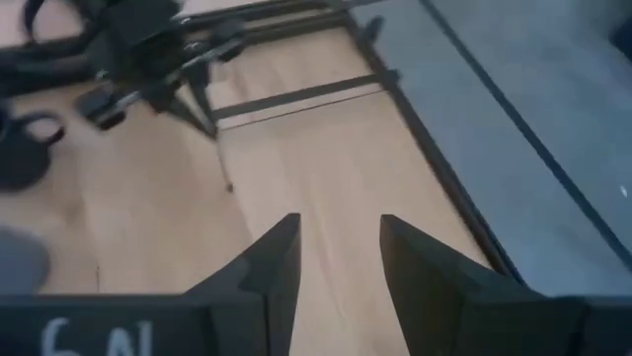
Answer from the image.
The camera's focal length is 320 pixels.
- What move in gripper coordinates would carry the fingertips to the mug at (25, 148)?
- left 356 millimetres, then down 43 millimetres, then forward 270 millimetres
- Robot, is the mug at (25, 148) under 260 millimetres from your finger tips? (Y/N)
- N
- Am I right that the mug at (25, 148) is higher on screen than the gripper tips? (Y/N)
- Y
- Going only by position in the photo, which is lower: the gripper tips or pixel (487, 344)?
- pixel (487, 344)
